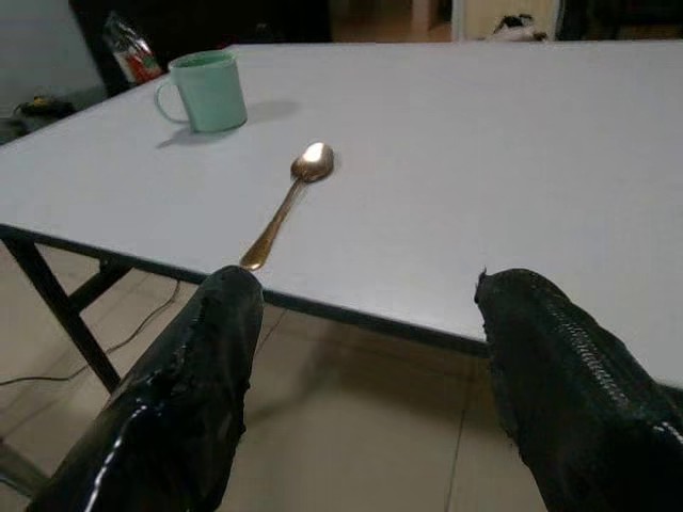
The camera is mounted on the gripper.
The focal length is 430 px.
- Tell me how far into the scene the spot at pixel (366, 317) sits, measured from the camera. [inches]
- 10.9 in.
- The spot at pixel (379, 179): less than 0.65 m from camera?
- Yep.
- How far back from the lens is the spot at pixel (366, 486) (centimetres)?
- 81.7 cm.
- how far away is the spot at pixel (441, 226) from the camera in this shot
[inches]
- 13.3 in.
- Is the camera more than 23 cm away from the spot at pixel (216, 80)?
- Yep.
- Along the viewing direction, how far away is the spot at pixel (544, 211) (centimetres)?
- 33.6 cm.
